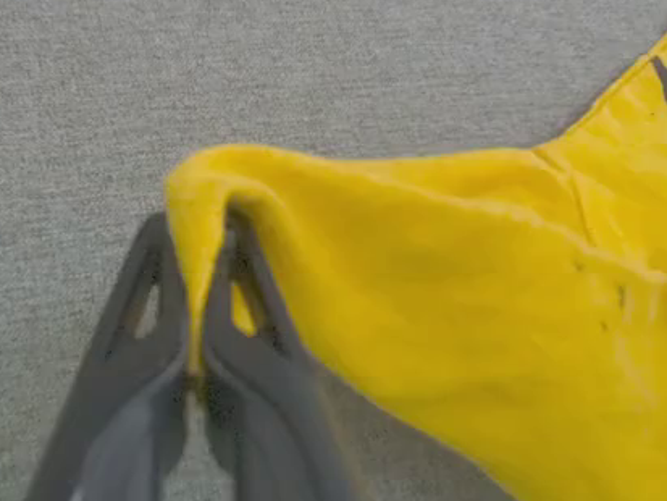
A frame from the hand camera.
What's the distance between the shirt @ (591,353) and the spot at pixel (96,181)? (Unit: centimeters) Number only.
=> 10.7
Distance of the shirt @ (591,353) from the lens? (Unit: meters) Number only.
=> 0.153
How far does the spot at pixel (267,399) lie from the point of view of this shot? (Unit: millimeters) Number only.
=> 77
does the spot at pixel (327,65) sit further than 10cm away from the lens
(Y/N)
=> Y
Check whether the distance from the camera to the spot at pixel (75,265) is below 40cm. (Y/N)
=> Y
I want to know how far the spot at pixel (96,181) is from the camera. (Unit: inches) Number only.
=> 6.9
